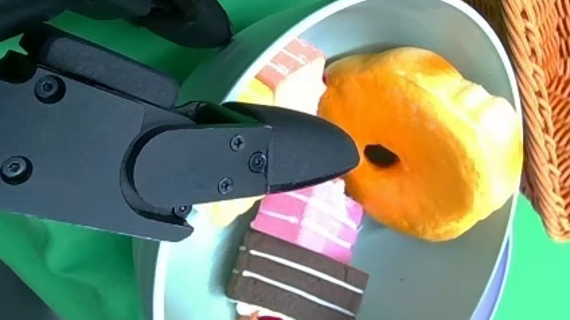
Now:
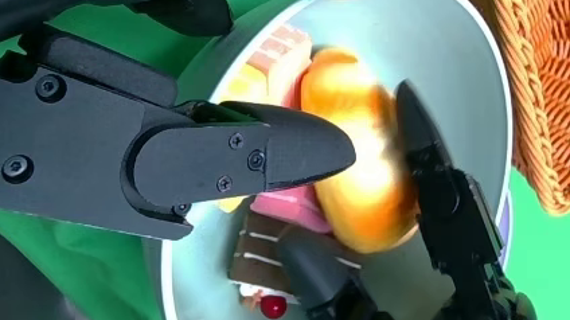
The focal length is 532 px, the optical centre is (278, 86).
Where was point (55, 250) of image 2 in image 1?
[46, 274]
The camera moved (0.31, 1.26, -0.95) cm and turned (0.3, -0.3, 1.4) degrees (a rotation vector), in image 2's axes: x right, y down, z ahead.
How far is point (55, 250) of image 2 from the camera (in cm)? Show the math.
Same point in image 1: (46, 274)
Lens distortion: small
Corrected for the turn = (46, 274) rotated by (-0.3, 0.3, -1.4) degrees = (54, 282)
Disparity in y = 282 - 250 = 32 px
Pixels from centre = 282 - 86 = 196 px
Depth = (focal length · move down - pixels from centre · move ahead) / disparity = (532 · 1.26 - 196 · (-0.95)) / 32 = (670.32 - (-186.2)) / 32 = 856.52 / 32 = 26.8 cm
